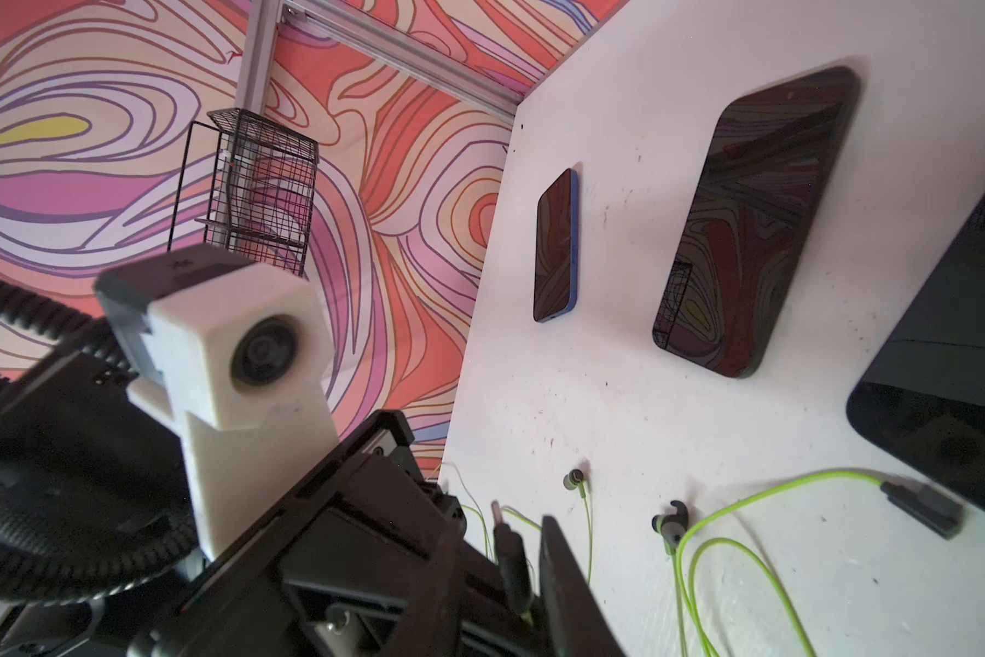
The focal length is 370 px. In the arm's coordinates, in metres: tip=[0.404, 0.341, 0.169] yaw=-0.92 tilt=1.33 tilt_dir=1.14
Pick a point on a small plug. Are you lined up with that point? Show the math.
Small plug: at (927, 505)
Spot straight below the gripper: (829, 556)
Gap right in the image: about 0.040 m
Gap up in the image: about 0.014 m
Image right, in the arm's axes = (cos(yaw), sin(yaw)) = (cos(-0.92), sin(-0.92)) = (0.606, -0.796)
Image up, in the arm's axes = (-sin(yaw), cos(yaw)) = (0.796, 0.606)
Move = gap right * image right + gap up * image up = 0.040 * (0.606, -0.796) + 0.014 * (0.796, 0.606) = (0.035, -0.023) m
Goal = tip + move = (0.404, 0.341) + (0.035, -0.023) = (0.439, 0.318) m
Distance to move = sqrt(0.035^2 + (-0.023)^2) = 0.042 m
Lined up (within 0.02 m)? 0.042 >= 0.02, so no
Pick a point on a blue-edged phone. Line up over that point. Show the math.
Blue-edged phone: at (559, 201)
Spot straight below the gripper: (829, 556)
Gap right in the image: about -0.120 m
Gap up in the image: about 0.320 m
Image right, in the arm's axes = (cos(yaw), sin(yaw)) = (cos(-0.92), sin(-0.92)) = (0.606, -0.796)
Image up, in the arm's axes = (-sin(yaw), cos(yaw)) = (0.796, 0.606)
Move = gap right * image right + gap up * image up = -0.120 * (0.606, -0.796) + 0.320 * (0.796, 0.606) = (0.182, 0.289) m
Goal = tip + move = (0.404, 0.341) + (0.182, 0.289) = (0.586, 0.630) m
Distance to move = sqrt(0.182^2 + 0.289^2) = 0.342 m
Lined up to begin with (within 0.02 m)? 0.342 >= 0.02, so no
